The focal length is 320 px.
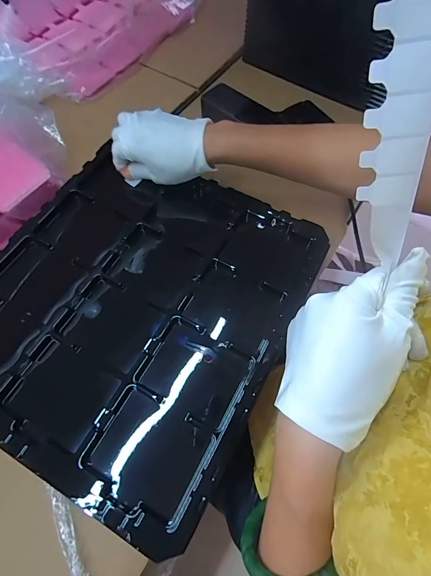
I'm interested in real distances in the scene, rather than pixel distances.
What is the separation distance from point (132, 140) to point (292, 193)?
0.791ft

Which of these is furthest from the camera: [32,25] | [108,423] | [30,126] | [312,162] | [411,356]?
[32,25]

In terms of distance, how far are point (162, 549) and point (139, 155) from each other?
1.306 ft

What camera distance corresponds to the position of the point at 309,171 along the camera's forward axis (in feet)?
1.233

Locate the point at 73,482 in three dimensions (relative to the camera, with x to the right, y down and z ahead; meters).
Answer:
(-0.123, 0.170, 0.279)

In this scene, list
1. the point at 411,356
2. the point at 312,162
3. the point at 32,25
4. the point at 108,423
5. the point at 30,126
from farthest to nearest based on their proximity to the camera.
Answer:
the point at 32,25 > the point at 30,126 > the point at 312,162 > the point at 108,423 > the point at 411,356

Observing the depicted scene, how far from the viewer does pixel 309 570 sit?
0.701ft

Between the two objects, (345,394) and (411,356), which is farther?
(411,356)

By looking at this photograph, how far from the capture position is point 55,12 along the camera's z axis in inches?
25.38

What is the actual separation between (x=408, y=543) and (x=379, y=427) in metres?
0.068

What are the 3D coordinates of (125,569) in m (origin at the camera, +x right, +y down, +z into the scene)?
(-0.085, 0.269, 0.305)

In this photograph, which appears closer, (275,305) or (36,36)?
(275,305)

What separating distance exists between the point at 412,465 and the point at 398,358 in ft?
0.212

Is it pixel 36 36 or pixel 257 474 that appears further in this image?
pixel 36 36

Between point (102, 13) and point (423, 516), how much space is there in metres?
0.898

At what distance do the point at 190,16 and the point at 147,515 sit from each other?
85.7 cm

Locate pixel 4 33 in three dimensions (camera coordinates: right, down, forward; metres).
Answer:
(-0.386, -0.465, 0.578)

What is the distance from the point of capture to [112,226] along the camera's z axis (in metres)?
0.500

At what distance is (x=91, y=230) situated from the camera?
49.2cm

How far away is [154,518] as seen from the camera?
27.0cm

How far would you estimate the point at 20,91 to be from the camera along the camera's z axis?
52.5cm

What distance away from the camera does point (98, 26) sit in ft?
2.066

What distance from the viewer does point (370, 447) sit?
0.714ft
